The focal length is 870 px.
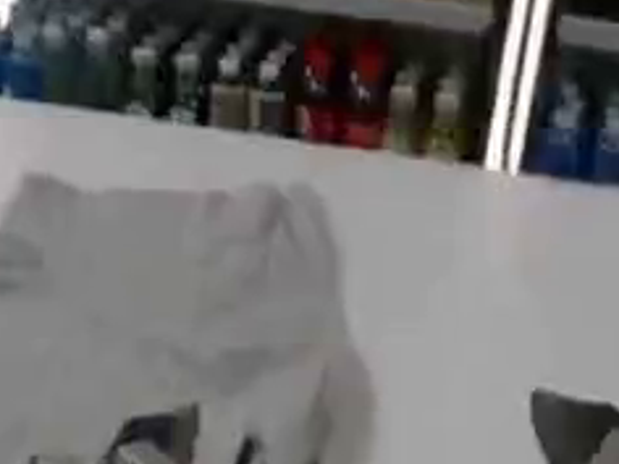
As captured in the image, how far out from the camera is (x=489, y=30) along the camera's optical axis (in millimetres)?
1271

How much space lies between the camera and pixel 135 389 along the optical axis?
1.227ft

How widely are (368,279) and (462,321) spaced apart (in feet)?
0.189

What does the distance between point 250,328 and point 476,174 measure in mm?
241

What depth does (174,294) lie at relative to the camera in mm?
439

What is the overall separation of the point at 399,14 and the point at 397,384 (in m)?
0.990

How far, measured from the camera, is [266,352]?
40.2 centimetres

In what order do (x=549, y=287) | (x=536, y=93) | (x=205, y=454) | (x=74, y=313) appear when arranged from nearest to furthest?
1. (x=205, y=454)
2. (x=74, y=313)
3. (x=549, y=287)
4. (x=536, y=93)

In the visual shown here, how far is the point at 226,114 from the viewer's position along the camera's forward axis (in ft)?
4.666

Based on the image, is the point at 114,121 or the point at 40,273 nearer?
the point at 40,273

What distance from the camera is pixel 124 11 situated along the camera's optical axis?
1.582 metres

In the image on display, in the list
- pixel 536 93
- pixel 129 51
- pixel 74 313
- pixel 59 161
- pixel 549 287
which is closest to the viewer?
pixel 74 313

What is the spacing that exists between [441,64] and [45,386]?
1.227 meters

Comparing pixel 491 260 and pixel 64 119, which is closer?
pixel 491 260

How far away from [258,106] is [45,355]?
1.047 metres

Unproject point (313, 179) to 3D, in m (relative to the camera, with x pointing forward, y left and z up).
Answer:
(0.564, -0.003, 0.034)

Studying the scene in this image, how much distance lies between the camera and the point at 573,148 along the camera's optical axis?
132.0 cm

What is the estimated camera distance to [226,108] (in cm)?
141.9

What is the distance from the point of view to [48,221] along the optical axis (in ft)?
1.622

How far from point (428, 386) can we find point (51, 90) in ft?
4.066

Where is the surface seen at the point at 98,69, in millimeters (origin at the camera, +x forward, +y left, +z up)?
(1455, 347, 268)

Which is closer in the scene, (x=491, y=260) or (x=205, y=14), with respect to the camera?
(x=491, y=260)

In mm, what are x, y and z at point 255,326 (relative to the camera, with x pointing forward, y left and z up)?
(418, 25, -45)
